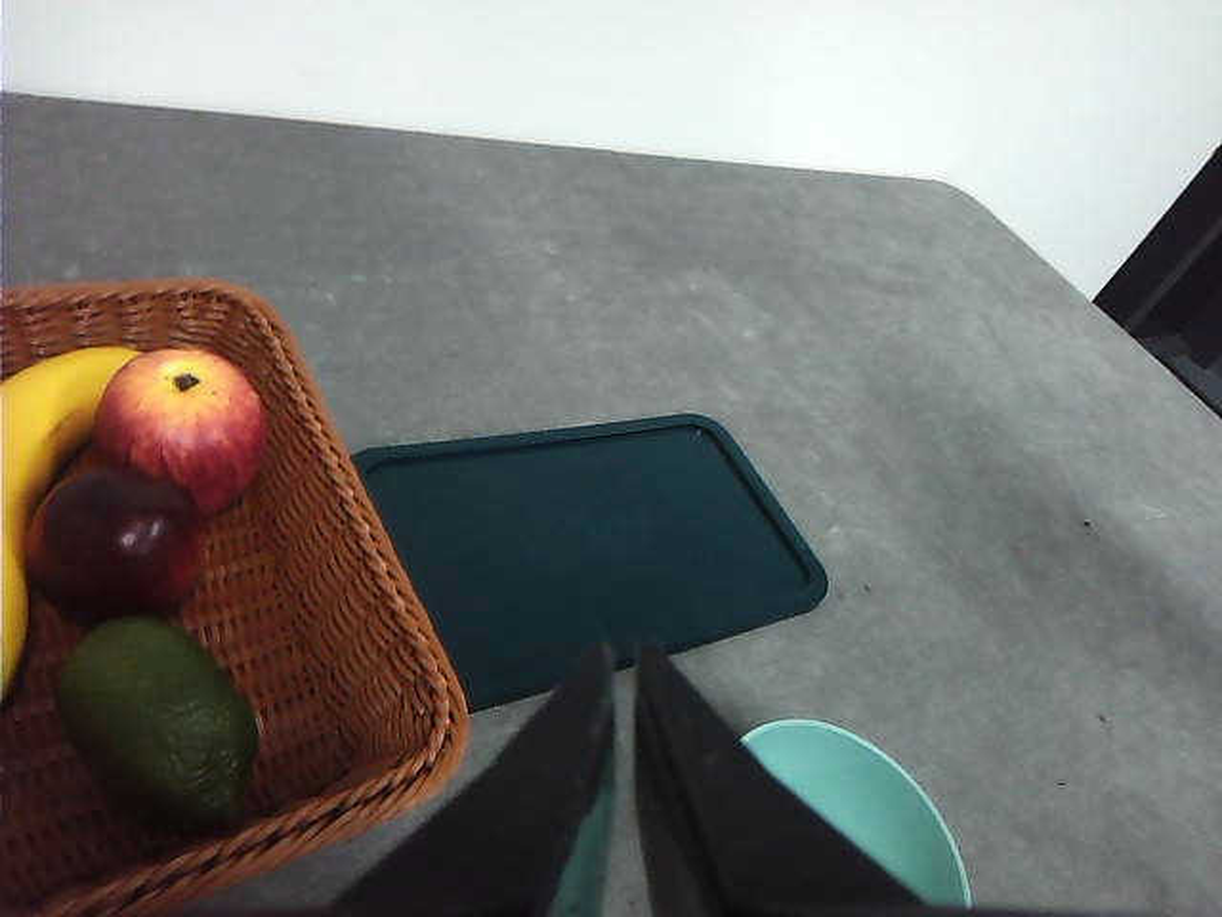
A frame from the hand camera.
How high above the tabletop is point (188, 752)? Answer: 58 millimetres
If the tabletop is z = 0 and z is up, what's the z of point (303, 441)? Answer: 56 millimetres
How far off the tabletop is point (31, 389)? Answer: 54 millimetres
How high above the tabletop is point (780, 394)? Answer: 0 millimetres
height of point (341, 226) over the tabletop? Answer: 0 millimetres
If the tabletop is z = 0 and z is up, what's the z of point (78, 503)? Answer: 69 millimetres
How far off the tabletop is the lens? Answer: 369 millimetres
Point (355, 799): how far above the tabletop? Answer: 61 millimetres
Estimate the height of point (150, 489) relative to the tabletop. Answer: 72 millimetres
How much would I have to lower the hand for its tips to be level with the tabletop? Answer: 268 millimetres
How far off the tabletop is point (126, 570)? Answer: 58 millimetres
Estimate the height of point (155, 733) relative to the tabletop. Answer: 60 millimetres
